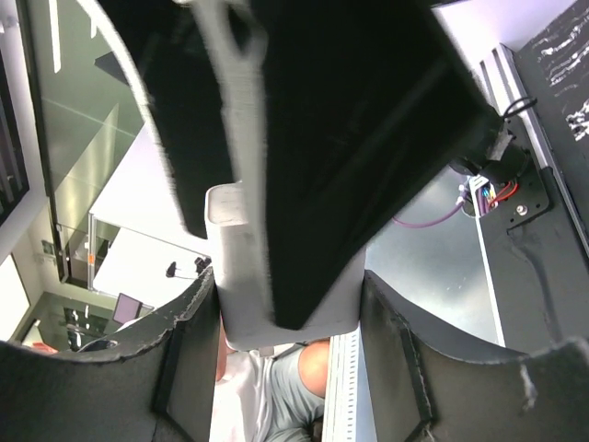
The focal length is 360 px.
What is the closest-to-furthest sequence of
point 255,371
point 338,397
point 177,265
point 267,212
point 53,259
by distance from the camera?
point 267,212 < point 338,397 < point 255,371 < point 177,265 < point 53,259

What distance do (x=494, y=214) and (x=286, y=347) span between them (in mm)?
731

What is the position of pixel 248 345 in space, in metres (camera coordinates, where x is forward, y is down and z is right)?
(0.132, 0.044, -0.018)

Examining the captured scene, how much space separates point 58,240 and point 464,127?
5263 millimetres

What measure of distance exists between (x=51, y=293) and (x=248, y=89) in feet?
18.135

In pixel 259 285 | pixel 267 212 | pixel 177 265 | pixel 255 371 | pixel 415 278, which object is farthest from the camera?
pixel 177 265

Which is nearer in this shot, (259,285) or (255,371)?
(259,285)

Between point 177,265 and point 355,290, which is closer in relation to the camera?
point 355,290

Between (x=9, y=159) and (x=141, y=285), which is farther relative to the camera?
(x=9, y=159)

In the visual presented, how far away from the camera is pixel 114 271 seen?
3204 mm

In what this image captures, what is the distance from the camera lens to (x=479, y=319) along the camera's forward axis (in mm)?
515

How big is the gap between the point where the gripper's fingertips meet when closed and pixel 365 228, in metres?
0.060

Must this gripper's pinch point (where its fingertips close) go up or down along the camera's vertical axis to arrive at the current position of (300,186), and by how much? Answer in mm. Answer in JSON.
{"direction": "up", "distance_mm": 28}

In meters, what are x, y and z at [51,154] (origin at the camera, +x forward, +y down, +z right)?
(3.741, -0.742, -2.594)

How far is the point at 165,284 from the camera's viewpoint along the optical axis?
125.61 inches

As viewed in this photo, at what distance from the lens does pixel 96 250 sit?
329.7 cm

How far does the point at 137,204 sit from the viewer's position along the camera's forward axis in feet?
7.925

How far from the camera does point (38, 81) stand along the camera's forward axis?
3.137 meters

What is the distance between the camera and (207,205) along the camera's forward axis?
0.116 m

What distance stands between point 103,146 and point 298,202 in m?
4.138

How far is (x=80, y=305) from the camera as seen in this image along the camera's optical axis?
178.96 inches

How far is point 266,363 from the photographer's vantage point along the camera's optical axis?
46.01 inches

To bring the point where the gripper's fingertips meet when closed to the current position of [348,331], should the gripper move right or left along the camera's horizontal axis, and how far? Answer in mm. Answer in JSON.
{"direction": "right", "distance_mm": 21}

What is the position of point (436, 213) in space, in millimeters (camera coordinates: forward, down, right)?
(691, -23, 266)

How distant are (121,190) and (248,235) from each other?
2.591 metres

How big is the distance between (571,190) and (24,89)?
3.855 m

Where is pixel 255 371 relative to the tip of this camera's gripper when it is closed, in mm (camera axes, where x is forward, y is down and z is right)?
(987, 444, -134)
